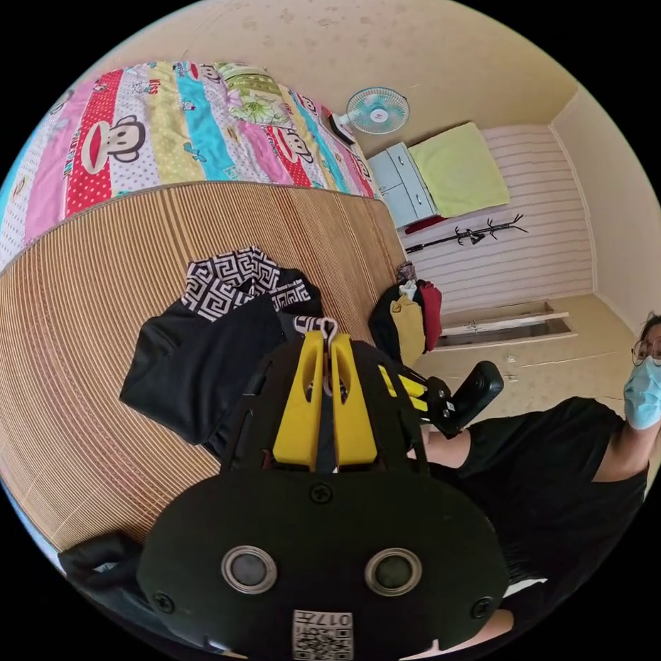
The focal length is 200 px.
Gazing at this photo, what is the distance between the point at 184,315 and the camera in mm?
351

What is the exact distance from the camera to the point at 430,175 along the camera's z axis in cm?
185.1

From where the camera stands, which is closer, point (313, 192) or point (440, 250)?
point (313, 192)

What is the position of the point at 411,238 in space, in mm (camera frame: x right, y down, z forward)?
(1159, -1323, 2588)

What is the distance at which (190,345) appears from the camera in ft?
1.17

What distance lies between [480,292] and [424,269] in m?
0.94

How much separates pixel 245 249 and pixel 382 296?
73.5 centimetres

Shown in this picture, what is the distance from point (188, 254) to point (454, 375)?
7.488 ft

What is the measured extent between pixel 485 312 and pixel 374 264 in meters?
2.54

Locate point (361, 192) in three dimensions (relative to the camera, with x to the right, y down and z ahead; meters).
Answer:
(0.199, -0.894, 1.130)

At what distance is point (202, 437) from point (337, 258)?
0.79m

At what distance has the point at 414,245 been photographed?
2.63 meters

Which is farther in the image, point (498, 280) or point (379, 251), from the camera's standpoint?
point (498, 280)

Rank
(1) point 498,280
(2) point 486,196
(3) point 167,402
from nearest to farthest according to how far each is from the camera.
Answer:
(3) point 167,402 → (2) point 486,196 → (1) point 498,280

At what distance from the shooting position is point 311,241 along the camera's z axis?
0.72 m

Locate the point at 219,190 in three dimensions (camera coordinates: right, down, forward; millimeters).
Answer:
(-312, -401, 440)

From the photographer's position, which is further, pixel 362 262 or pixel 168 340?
pixel 362 262

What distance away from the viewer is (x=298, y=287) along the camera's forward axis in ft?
1.99

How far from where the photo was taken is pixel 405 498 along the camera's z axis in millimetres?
43

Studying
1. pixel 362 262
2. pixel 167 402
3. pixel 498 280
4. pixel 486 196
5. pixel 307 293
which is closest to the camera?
pixel 167 402

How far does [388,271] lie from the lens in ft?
4.01

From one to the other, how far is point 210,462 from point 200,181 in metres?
0.71

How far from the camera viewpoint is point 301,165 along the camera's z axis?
0.74 metres
